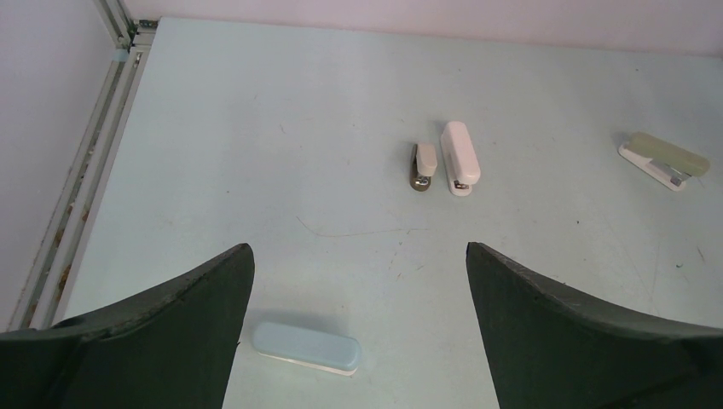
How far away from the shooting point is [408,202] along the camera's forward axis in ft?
1.578

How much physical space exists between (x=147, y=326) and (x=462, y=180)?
43.2 centimetres

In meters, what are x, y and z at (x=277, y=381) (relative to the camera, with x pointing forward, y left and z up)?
(0.360, 0.085, -0.173)

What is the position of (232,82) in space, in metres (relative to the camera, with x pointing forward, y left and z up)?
(0.544, 0.196, 0.185)

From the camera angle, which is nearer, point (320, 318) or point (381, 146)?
point (320, 318)

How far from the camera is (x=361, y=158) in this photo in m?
0.506

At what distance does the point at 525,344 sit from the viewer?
0.094 m

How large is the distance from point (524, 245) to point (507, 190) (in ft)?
0.274

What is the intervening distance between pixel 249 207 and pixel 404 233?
0.636 feet

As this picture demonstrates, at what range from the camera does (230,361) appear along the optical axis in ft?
0.402

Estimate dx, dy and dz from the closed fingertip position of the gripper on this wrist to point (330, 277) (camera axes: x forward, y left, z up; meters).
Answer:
(0.270, 0.036, -0.064)

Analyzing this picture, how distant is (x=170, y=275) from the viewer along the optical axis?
1.303 feet

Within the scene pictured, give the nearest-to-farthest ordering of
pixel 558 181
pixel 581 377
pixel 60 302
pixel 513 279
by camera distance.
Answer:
1. pixel 581 377
2. pixel 513 279
3. pixel 60 302
4. pixel 558 181

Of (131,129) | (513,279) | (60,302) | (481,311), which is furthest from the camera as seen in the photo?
(131,129)

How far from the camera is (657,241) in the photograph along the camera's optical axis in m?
0.503

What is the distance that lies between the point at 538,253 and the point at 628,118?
0.347m

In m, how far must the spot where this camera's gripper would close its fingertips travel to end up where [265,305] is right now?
0.281

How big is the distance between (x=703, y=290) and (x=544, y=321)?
56.7cm

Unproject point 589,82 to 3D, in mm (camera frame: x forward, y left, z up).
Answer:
(655, -408, 223)

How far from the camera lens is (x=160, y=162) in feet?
1.518

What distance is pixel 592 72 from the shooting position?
671 millimetres

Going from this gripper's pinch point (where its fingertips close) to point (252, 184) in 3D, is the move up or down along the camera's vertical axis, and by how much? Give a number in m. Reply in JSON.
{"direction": "up", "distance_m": 0.045}

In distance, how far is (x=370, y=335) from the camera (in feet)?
1.291

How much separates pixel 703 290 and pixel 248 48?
2.402 ft

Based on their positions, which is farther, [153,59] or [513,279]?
[153,59]

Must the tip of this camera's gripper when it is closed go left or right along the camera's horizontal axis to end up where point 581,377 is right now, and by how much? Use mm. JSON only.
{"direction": "right", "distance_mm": 44}

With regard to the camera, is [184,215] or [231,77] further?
[231,77]
